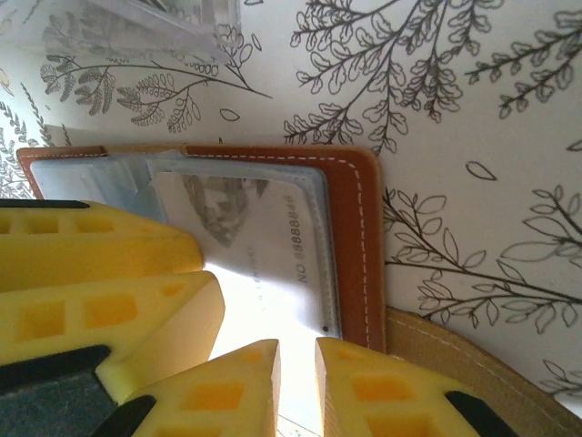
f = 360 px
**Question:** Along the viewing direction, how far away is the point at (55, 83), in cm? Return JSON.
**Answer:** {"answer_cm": 13.5}

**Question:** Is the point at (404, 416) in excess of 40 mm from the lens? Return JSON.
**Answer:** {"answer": true}

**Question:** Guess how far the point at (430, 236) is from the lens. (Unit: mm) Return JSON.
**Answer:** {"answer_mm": 76}

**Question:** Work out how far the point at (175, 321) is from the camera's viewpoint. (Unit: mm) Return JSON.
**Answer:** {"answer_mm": 74}

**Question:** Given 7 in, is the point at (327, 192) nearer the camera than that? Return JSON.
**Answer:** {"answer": true}

